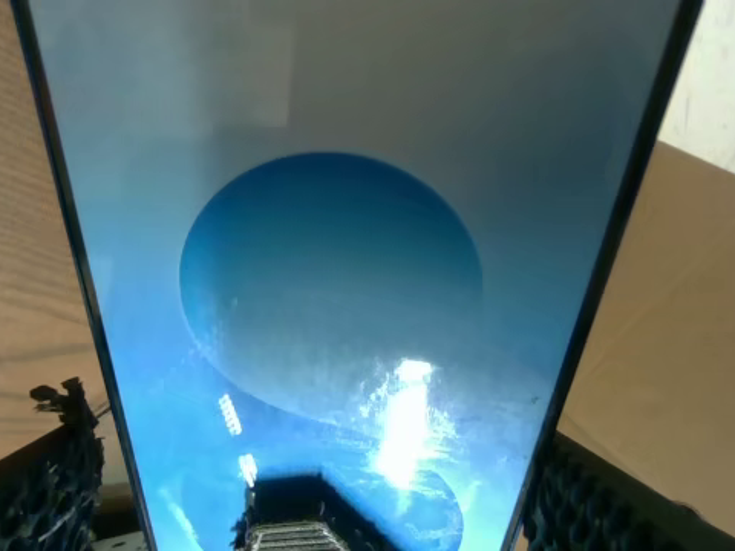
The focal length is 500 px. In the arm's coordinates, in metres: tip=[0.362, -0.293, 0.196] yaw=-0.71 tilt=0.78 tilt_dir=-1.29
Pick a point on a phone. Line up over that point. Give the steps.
Phone: pixel (349, 166)
Where the gripper would land: (309, 452)
Offset right in the image ≈ 0.017 m
Offset up in the image ≈ 0.052 m
Image right, in the arm's axes = (cos(yaw), sin(yaw)) = (cos(-0.71), sin(-0.71)) = (0.758, -0.652)
Image up, in the arm's axes = (-sin(yaw), cos(yaw)) = (0.652, 0.758)
Move = offset right × image right + offset up × image up = 0.017 × (0.758, -0.652) + 0.052 × (0.652, 0.758) = (0.047, 0.028) m
New position = tip + move = (0.362, -0.293) + (0.047, 0.028) = (0.409, -0.265) m
Distance to move = √(0.047² + 0.028²) = 0.055 m
Lined up already (within 0.02 m)? 0.055 ≥ 0.02, so no
